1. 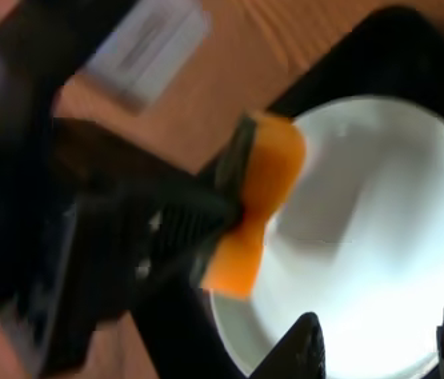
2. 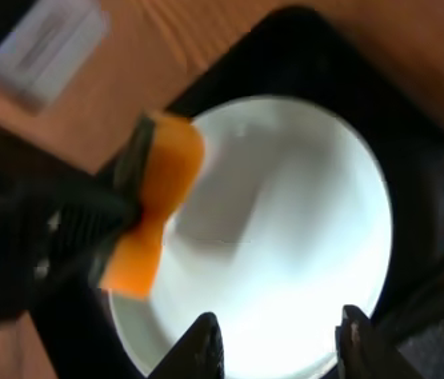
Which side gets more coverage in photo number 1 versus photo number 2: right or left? left
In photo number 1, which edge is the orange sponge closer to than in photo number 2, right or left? right
